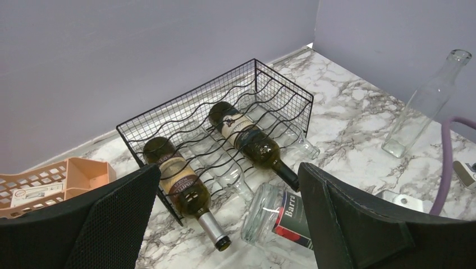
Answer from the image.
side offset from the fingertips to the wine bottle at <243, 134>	right by 1.8 cm
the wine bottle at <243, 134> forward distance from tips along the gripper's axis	27.6 cm
